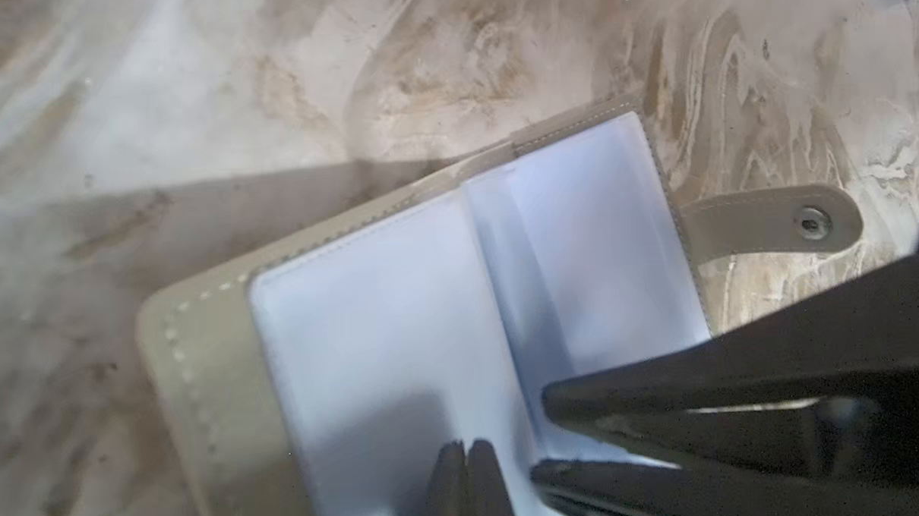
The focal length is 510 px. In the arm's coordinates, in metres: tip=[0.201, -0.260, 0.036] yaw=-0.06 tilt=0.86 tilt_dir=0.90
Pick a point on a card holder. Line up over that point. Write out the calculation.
Card holder: pixel (376, 337)
Where the gripper would land: (393, 447)
Offset right in the picture ≈ -0.012 m
Offset up in the picture ≈ 0.023 m
Picture right, in the arm's axes = (cos(yaw), sin(yaw)) = (cos(-0.06), sin(-0.06)) = (0.998, -0.060)
Picture up, in the arm's axes = (-sin(yaw), cos(yaw)) = (0.060, 0.998)
Move = offset right · picture right + offset up · picture up = -0.012 · (0.998, -0.060) + 0.023 · (0.060, 0.998) = (-0.011, 0.024) m
Goal = tip + move = (0.201, -0.260) + (-0.011, 0.024) = (0.190, -0.236) m
Length of the move = √((-0.011)² + 0.024²) = 0.026 m
Already lined up (within 0.02 m)? 0.026 ≥ 0.02, so no
